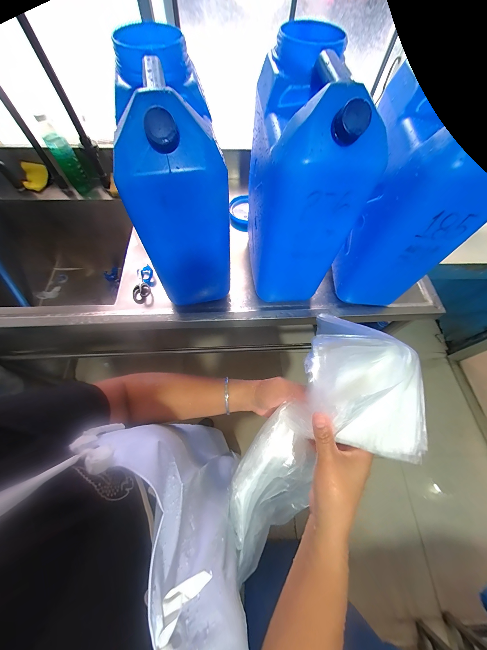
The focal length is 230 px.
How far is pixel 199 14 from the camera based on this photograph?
0.580 meters

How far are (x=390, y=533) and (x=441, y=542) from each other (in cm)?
43.2

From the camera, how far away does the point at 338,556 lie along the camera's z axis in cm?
22.8

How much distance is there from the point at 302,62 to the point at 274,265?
1.071 ft

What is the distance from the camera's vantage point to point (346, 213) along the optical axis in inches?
15.09

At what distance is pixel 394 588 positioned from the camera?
3.298ft

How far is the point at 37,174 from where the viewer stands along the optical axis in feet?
2.872

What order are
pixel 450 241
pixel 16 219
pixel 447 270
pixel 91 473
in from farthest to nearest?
pixel 16 219 → pixel 447 270 → pixel 450 241 → pixel 91 473

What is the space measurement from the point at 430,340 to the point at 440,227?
1495 mm

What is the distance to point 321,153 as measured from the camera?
12.11 inches

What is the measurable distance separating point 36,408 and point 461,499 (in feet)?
6.159

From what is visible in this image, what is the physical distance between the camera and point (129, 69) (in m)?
0.431

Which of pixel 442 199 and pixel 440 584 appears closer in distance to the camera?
pixel 442 199

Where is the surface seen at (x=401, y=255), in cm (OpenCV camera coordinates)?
(31.9, -14.0, 46.6)

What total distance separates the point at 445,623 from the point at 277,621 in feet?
4.874

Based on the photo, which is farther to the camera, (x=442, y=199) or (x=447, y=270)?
(x=447, y=270)

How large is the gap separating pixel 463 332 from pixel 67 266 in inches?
89.39

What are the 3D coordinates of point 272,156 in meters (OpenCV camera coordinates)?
(0.045, -0.262, 0.360)

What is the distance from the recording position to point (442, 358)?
1500 millimetres

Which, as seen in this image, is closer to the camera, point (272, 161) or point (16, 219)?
point (272, 161)

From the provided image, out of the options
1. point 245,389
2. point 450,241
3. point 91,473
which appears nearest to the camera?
point 91,473

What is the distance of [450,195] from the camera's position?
34.8 centimetres

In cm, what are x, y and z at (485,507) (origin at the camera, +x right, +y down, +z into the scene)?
(123.4, 93.0, 118.1)
